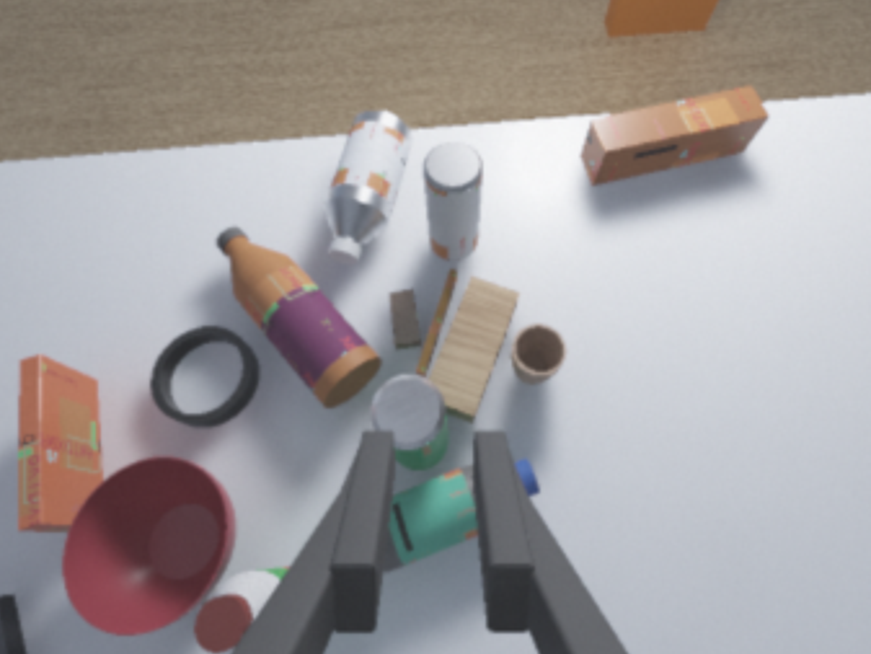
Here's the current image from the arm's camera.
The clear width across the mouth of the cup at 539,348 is 4.2 cm.
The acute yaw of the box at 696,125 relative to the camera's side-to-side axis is 14 degrees.
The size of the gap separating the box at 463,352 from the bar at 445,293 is 0.8 cm.
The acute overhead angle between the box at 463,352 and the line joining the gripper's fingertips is 69 degrees.
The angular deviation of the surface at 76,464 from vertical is 0 degrees.
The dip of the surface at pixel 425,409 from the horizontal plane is 2 degrees.
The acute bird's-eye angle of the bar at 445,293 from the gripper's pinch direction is 74 degrees.
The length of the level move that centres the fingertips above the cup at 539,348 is 15.6 cm.
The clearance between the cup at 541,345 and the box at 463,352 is 1.1 cm.
